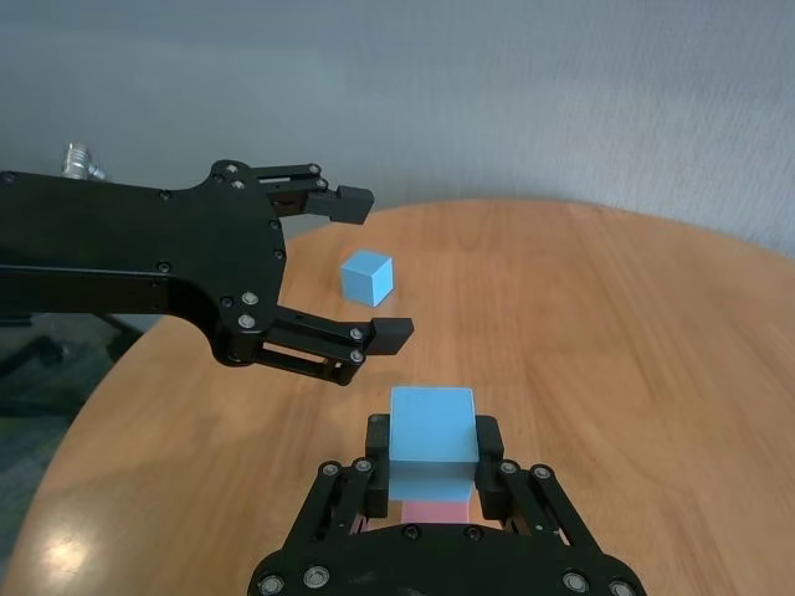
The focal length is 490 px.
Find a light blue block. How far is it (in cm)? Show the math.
Location: (431, 419)
Edge pixels: (432, 499), (435, 387)
Size in the image = √((435 − 432)² + (499 − 387)²) = 112 px
Real size ≈ 3.9 cm
Distance = focal length × real size / size in the image = 490 × 3.9 / 112 = 17.1 cm
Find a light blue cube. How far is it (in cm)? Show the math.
Location: (368, 270)
Edge pixels: (367, 251), (367, 304)
Size in the image = 304 − 251 = 53 px
Real size ≈ 4.3 cm
Distance = focal length × real size / size in the image = 490 × 4.3 / 53 = 39.8 cm
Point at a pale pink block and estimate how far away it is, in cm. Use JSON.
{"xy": [417, 512], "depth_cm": 18.3}
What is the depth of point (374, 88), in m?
0.60
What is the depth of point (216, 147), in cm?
81.2
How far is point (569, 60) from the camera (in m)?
0.47
